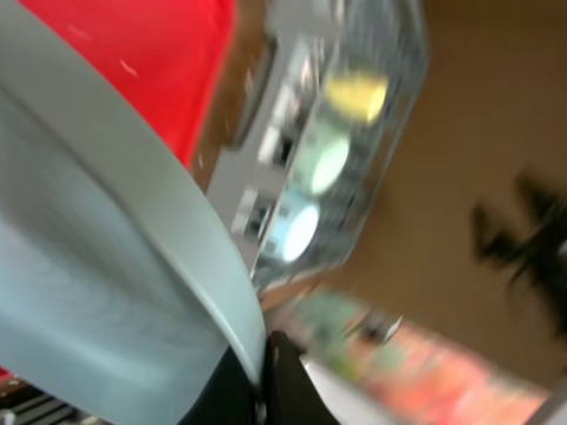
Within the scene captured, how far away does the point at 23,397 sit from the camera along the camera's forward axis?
1.166ft

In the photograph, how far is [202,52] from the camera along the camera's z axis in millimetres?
392

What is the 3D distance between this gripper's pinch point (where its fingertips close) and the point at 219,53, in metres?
0.384

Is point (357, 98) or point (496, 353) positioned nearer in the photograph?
point (357, 98)

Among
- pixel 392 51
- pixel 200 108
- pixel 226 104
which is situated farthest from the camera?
pixel 392 51

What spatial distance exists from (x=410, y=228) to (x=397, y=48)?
1.312 ft

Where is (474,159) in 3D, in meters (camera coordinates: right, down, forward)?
(0.423, -0.117, 0.873)

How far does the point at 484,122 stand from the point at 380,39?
1.039ft

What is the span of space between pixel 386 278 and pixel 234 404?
93.7cm

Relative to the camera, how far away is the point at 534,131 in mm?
829

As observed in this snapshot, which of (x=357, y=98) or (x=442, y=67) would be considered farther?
(x=442, y=67)

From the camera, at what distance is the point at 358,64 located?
711mm

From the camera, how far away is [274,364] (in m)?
0.073

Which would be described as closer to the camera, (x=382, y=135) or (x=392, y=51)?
(x=392, y=51)

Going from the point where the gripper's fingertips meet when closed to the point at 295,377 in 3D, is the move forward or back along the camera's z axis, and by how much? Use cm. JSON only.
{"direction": "back", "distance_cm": 2.7}

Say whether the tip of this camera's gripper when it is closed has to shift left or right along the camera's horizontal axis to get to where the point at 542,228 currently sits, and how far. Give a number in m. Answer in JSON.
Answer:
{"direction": "right", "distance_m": 0.330}

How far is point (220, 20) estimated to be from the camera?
1.297 ft

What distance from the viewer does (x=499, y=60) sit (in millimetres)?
862

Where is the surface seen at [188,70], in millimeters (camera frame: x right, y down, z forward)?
(-97, -144, 384)

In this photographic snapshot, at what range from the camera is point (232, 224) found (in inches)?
19.47

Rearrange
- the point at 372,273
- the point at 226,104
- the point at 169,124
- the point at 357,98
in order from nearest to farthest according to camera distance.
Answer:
1. the point at 169,124
2. the point at 226,104
3. the point at 357,98
4. the point at 372,273

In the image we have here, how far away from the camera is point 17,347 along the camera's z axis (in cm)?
15.5

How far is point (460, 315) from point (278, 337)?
35.29 inches

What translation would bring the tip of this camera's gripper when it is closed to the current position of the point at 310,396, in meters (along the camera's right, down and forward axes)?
(0.010, -0.004, -0.033)

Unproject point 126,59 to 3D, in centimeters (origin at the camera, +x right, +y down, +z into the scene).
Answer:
(-13.4, -13.1, 32.0)

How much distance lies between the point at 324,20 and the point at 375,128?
19.21 inches

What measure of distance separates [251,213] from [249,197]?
19 mm
